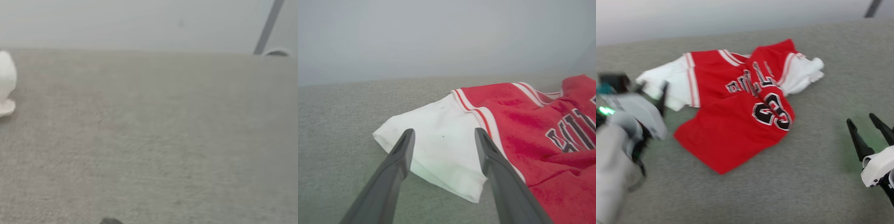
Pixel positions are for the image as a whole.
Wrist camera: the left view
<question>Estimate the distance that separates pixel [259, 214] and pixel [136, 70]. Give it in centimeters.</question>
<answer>Best guess: 14.7 cm.</answer>
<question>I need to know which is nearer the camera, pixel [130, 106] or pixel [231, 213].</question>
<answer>Closer: pixel [231, 213]</answer>
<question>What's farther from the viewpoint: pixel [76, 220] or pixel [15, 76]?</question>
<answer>Pixel [15, 76], it's more distant.</answer>
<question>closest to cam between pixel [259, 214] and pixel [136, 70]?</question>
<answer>Pixel [259, 214] is closest.</answer>
